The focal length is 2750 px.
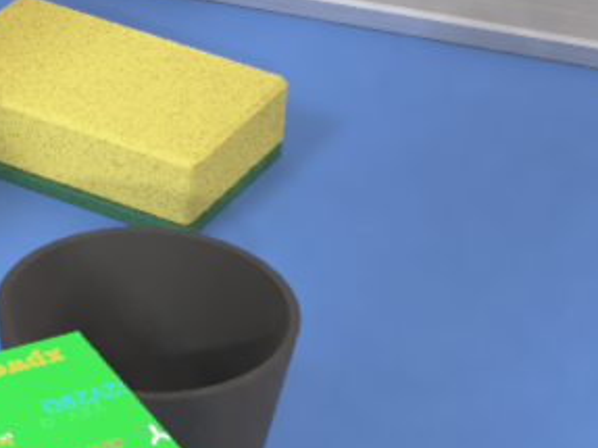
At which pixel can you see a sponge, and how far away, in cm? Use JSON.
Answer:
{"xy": [101, 115], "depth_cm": 92.1}

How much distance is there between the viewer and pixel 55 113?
919 millimetres

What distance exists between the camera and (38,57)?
37.45 inches

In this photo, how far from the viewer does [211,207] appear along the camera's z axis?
0.927 meters

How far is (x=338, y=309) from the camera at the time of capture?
891 mm

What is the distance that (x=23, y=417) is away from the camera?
524 millimetres

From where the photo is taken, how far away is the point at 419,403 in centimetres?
85.1

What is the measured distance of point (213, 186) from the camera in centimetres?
92.1
